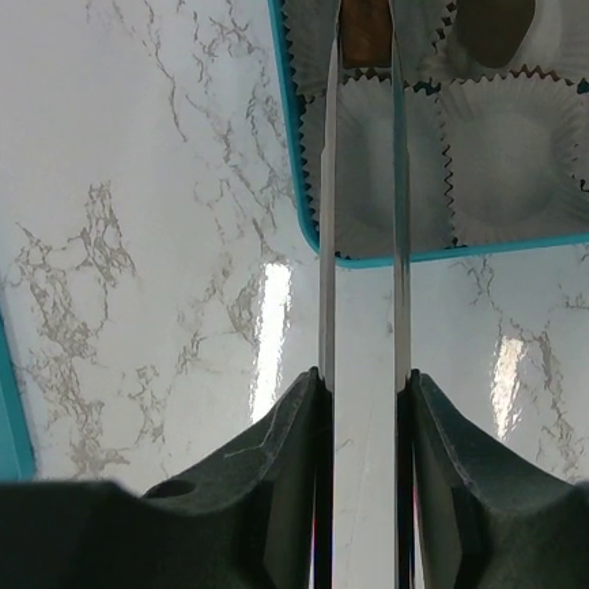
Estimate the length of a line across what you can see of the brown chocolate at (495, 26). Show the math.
Real size ≈ 2.9 cm
Edges: (456, 26), (529, 26)
Apparent size = 529 - 456 = 73 px
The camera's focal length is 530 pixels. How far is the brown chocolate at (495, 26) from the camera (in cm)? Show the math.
Distance from the camera = focal length × real size / apparent size = 530 × 2.9 / 73 = 21.1 cm
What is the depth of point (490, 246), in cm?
19.1
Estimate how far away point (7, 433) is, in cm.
29.2
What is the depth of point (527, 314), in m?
0.249
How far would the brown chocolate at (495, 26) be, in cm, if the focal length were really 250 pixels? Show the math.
Distance from the camera = focal length × real size / apparent size = 250 × 2.9 / 73 = 9.9 cm
